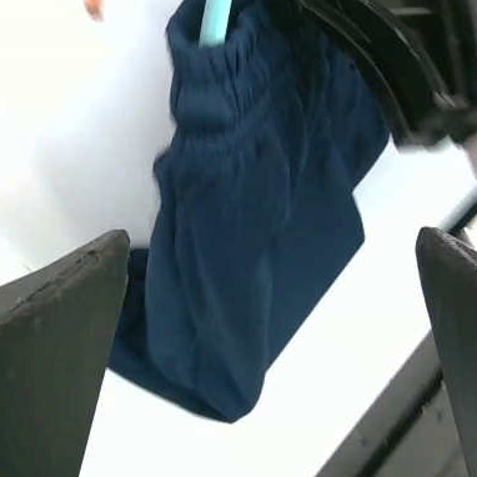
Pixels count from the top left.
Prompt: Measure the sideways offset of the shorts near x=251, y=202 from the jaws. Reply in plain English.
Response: That's 0.011 metres to the left.

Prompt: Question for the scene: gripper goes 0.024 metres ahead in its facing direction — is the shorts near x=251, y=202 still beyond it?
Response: yes

